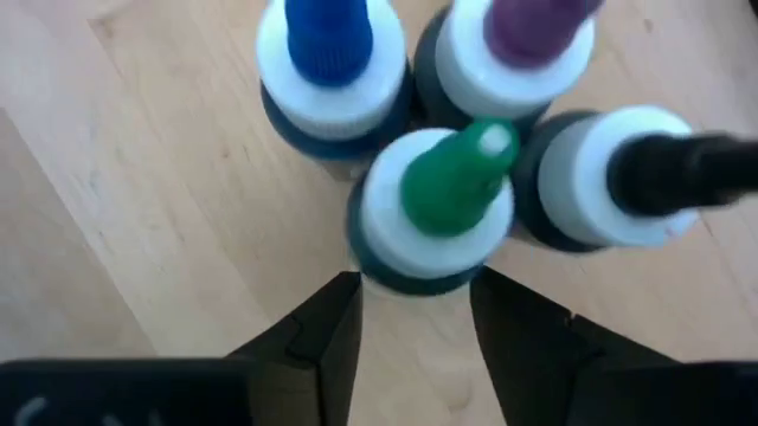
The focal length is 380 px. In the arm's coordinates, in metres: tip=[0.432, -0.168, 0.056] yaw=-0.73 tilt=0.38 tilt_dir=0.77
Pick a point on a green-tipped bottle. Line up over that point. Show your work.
Green-tipped bottle: pixel (444, 191)
Spot straight below the gripper: (419, 279)
Error right in the image ≈ -0.002 m
Error up in the image ≈ 0.022 m
Image right, in the arm's axes = (cos(yaw), sin(yaw)) = (cos(-0.73), sin(-0.73)) = (0.745, -0.667)
Image up, in the arm's axes = (-sin(yaw), cos(yaw)) = (0.667, 0.745)
Move = error right · image right + error up · image up = -0.002 · (0.745, -0.667) + 0.022 · (0.667, 0.745) = (0.013, 0.018) m
New position = tip + move = (0.432, -0.168) + (0.013, 0.018) = (0.445, -0.150) m
Length of the move = √(0.013² + 0.018²) = 0.022 m
Lined up to begin with (within 0.02 m)? 0.022 ≥ 0.02, so no
